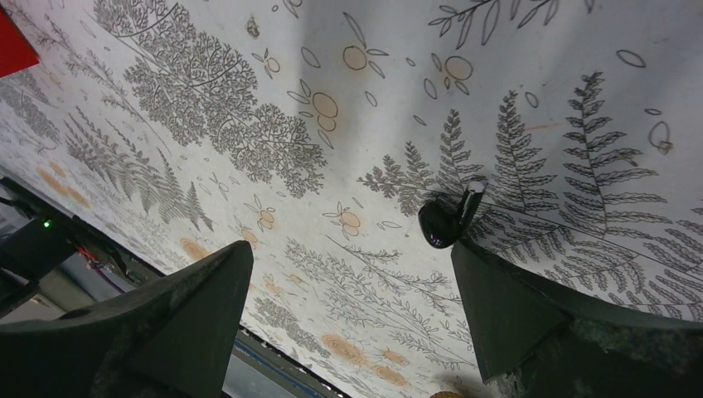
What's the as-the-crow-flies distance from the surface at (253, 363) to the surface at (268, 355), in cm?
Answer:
7cm
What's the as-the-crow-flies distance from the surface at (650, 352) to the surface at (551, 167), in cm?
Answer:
7cm
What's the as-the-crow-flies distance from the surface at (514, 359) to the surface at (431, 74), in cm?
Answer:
8cm
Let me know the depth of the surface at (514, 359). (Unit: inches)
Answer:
4in
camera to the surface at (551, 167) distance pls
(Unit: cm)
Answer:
11cm
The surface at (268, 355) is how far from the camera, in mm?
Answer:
421mm
